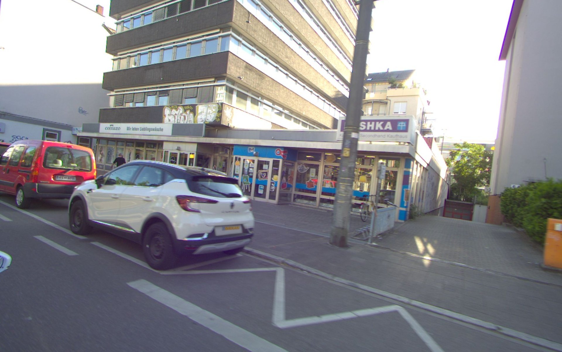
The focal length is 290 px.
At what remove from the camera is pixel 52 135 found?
97.0 ft

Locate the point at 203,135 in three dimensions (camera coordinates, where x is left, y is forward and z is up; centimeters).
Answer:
(470, 1721, 275)

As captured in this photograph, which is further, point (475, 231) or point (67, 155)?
point (475, 231)

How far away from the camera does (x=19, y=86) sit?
25.6 meters

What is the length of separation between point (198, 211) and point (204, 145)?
47.2ft

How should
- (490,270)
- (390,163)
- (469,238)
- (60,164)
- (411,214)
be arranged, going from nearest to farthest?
(490,270) < (60,164) < (469,238) < (411,214) < (390,163)

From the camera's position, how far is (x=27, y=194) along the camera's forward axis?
7.22 m

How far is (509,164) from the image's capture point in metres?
18.1

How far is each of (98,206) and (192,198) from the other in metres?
2.35

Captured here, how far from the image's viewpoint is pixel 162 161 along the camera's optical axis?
70.4 feet

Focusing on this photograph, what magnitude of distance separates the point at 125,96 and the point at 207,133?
10.1 metres

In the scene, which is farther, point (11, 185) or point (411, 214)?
point (411, 214)

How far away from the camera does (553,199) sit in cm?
868

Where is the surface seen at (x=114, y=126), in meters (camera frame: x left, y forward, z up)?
(13.11, 22.55, 4.33)

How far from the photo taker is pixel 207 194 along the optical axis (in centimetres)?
470

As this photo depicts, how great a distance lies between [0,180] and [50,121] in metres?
24.7

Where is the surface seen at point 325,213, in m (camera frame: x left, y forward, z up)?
(-2.00, 13.47, -1.30)

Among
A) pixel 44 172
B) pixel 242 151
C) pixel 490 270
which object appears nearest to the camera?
pixel 490 270

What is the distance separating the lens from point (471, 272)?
614 cm

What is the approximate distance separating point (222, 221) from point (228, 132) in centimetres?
1408

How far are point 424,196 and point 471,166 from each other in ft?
104

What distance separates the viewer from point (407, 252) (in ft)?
24.5

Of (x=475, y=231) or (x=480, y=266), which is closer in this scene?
(x=480, y=266)
